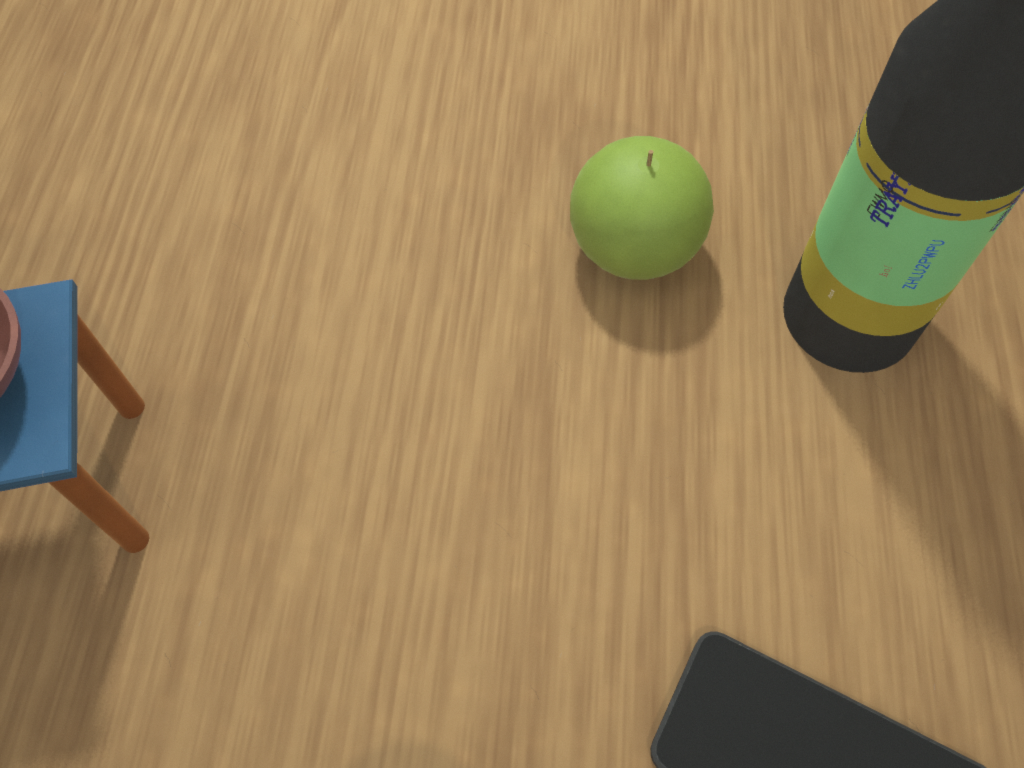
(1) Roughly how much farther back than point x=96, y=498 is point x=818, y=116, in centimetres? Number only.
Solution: 19.0
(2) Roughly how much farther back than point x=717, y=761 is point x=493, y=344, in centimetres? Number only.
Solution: 11.1
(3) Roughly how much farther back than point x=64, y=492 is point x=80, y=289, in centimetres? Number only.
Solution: 14.8
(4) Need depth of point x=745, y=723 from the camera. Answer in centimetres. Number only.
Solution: 44.3
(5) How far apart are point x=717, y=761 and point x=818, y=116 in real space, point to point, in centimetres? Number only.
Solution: 40.5
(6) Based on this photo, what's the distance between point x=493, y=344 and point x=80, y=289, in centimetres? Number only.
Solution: 24.5
